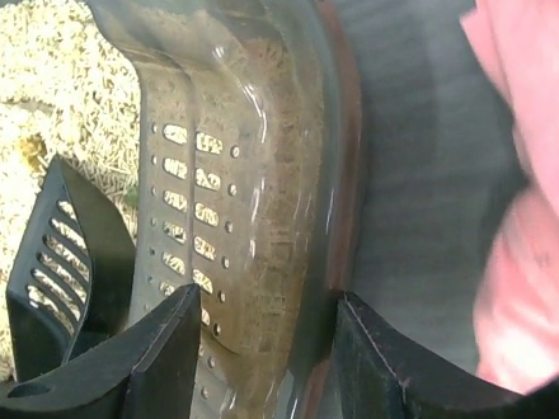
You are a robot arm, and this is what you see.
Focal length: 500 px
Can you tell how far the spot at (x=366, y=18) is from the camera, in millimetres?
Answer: Looks like 197 mm.
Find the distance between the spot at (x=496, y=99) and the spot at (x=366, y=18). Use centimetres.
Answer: approx 6.0 cm
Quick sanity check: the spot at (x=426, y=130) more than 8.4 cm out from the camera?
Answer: yes
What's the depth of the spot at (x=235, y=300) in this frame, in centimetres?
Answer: Roughly 14.6 cm from the viewpoint.
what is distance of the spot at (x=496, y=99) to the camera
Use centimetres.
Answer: About 17.3 cm.
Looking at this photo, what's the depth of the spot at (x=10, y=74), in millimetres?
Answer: It's roughly 282 mm from the lens.
